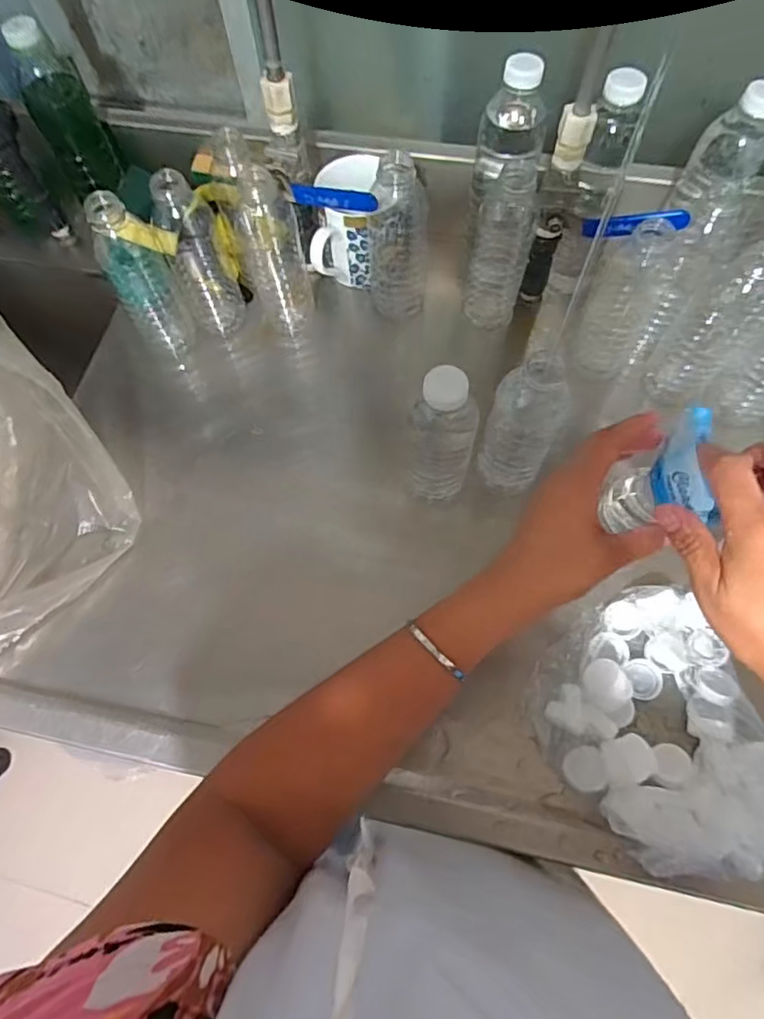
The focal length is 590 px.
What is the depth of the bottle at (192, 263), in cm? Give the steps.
Edge pixels: (161, 168), (233, 333)
Physical size ≈ 17.9 cm
Apparent size = √((233 − 161)² + (333 − 168)²) = 180 px
Depth = focal length × physical size ÷ apparent size = 590 × 17.9 ÷ 180 = 58.7 cm
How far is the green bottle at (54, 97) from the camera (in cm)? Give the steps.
Edge pixels: (14, 15), (110, 191)
Physical size ≈ 20.6 cm
Apparent size = √((110 − 14)² + (191 − 15)²) = 200 px
Depth = focal length × physical size ÷ apparent size = 590 × 20.6 ÷ 200 = 60.8 cm
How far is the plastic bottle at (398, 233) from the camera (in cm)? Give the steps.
Edge pixels: (400, 149), (396, 319)
Physical size ≈ 16.4 cm
Apparent size = √((400 − 396)² + (319 − 149)²) = 170 px
Depth = focal length × physical size ÷ apparent size = 590 × 16.4 ÷ 170 = 56.9 cm
